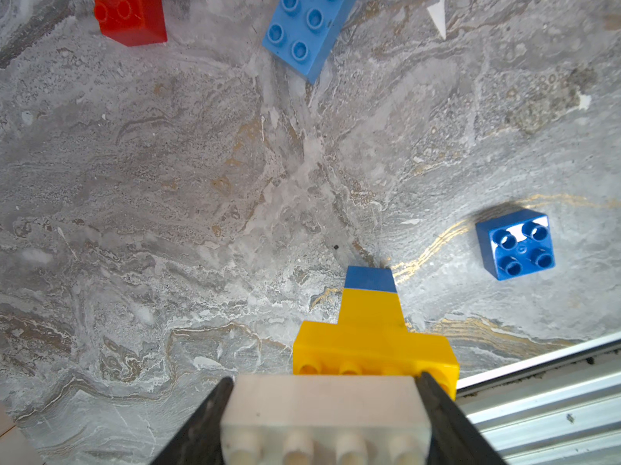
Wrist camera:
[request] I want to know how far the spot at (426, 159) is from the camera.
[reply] About 0.166 meters.
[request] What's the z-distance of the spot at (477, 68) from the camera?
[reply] About 0.150 meters.
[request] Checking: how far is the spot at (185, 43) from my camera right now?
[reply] About 0.182 meters.
